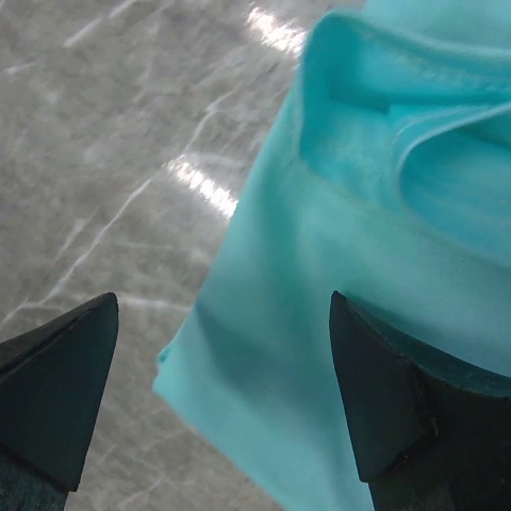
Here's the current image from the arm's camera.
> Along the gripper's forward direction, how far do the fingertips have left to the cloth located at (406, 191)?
approximately 0.016 m
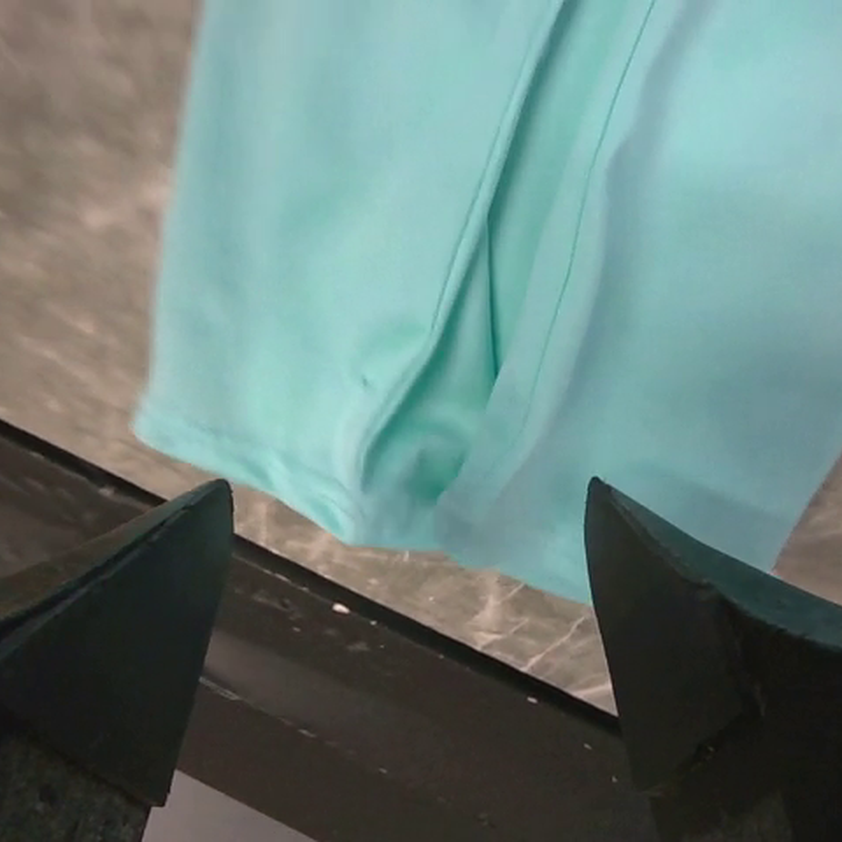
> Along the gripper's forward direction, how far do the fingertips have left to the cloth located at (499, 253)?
approximately 0.093 m
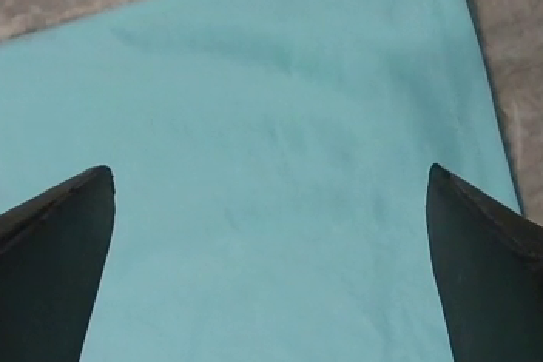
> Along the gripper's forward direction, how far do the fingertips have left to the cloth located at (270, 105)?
approximately 0.097 m
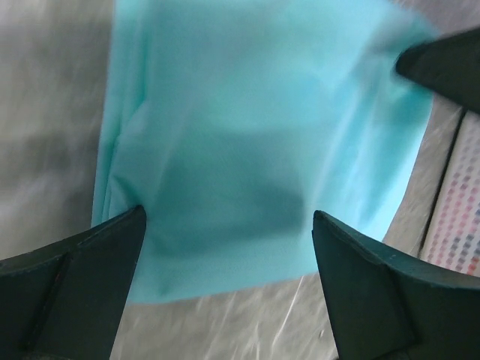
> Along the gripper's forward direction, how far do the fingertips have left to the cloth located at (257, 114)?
approximately 0.050 m
